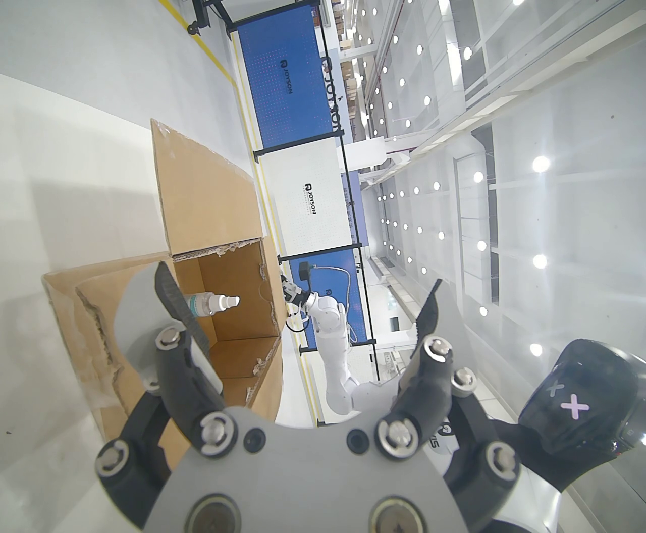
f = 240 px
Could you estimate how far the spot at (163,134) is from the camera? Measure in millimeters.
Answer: The z-distance from the camera to the spot at (163,134) is 208 millimeters.
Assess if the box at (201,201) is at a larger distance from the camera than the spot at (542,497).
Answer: no
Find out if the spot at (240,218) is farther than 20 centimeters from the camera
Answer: yes
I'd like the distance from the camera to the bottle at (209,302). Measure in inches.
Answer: Measured from the camera, the bottle at (209,302) is 14.7 inches away.
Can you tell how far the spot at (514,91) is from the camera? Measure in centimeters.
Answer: In camera coordinates, the spot at (514,91) has a depth of 329.5 centimeters.
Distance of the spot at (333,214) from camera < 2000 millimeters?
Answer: no
